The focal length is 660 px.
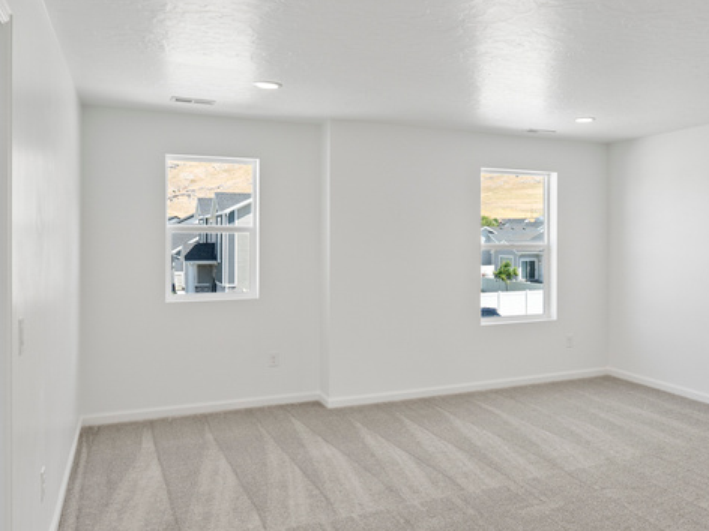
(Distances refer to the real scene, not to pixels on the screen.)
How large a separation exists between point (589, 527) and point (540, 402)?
2.38 meters

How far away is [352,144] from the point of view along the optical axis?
5469mm

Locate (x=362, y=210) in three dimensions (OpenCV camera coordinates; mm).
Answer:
(99, -474, 5524)

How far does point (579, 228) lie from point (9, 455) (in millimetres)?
5387

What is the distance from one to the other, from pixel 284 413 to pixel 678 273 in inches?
141

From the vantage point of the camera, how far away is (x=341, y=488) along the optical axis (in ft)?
12.5

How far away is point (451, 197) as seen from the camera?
5829 mm

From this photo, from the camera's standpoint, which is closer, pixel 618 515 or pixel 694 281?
pixel 618 515

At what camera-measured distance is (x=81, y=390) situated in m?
5.17

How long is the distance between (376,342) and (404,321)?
0.31m

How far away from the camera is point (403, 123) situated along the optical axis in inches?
219

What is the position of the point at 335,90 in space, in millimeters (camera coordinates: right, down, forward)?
(-103, -1165, 4308)

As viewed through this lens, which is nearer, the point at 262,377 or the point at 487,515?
the point at 487,515

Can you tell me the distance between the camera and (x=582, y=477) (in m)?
3.82

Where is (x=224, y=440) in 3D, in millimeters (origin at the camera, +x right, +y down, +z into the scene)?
(-855, 1183, 4762)

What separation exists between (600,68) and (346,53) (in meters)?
1.41

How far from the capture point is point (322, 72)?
3.82 meters

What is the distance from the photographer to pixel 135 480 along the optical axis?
4064 mm

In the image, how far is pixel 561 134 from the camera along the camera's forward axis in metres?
5.90

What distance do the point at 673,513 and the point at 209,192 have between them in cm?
407

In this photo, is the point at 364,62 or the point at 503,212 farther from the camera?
the point at 503,212
